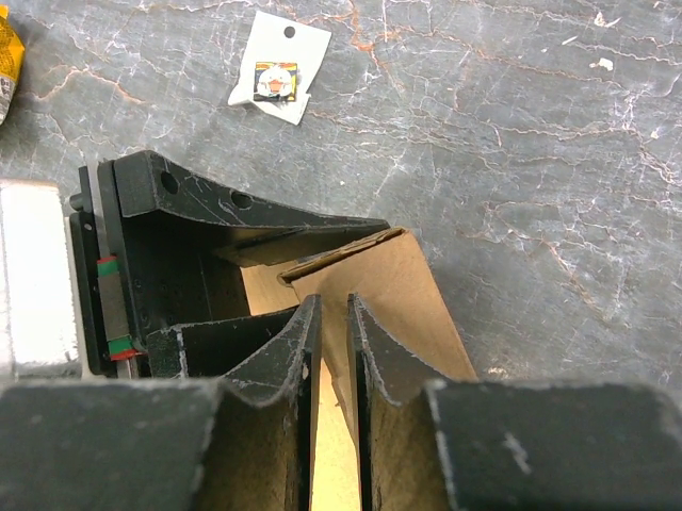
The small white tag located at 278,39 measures 4.9 cm across.
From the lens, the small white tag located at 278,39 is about 26.9 cm away.
